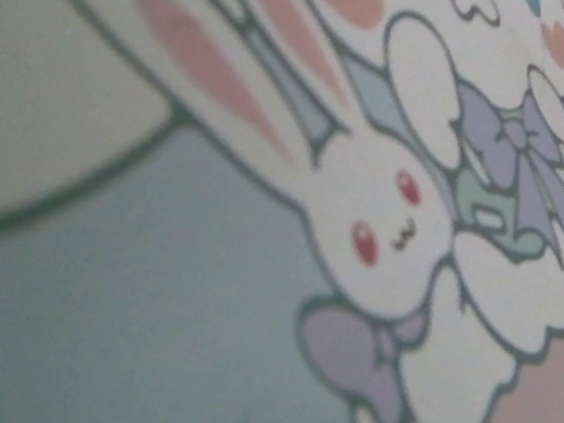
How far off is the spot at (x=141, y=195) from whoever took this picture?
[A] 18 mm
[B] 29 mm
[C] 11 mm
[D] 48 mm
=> D
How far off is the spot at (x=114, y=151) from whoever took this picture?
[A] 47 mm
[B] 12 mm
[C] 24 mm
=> A
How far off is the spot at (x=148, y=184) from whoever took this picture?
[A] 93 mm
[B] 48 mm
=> B
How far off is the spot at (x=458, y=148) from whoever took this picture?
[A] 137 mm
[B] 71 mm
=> B
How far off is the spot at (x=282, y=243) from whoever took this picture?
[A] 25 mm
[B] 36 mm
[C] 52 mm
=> C
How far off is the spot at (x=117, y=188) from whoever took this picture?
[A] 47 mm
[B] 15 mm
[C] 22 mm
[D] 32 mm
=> A
